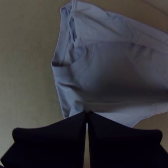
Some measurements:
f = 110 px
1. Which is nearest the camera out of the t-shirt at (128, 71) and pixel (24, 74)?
pixel (24, 74)
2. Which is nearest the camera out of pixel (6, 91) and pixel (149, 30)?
pixel (6, 91)
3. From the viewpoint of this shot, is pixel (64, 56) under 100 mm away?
no
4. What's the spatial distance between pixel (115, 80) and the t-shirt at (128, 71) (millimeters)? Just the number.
49
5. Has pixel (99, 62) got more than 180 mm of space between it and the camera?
yes
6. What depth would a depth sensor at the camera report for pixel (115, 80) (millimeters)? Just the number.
255
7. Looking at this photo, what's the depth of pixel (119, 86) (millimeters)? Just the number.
256
